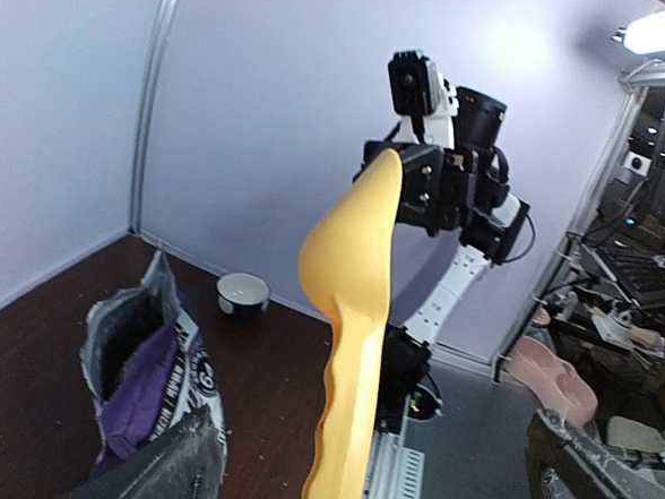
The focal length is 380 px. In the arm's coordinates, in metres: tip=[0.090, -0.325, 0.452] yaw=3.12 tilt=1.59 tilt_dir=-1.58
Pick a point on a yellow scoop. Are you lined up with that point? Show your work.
Yellow scoop: pixel (344, 264)
Where the gripper would land, going straight down: below the picture
Gap right in the picture ≈ -0.015 m
Gap up in the picture ≈ 0.097 m
Picture right, in the arm's axes = (cos(yaw), sin(yaw)) = (cos(3.12), sin(3.12)) = (-1.000, 0.022)
Picture up, in the arm's axes = (-sin(yaw), cos(yaw)) = (-0.022, -1.000)
Move = gap right · picture right + gap up · picture up = -0.015 · (-1.000, 0.022) + 0.097 · (-0.022, -1.000) = (0.013, -0.097) m
Target = tip + move = (0.090, -0.325) + (0.013, -0.097) = (0.103, -0.422) m
Distance to move = √(0.013² + (-0.097)²) = 0.098 m
Lined up (within 0.02 m)? 0.098 ≥ 0.02, so no
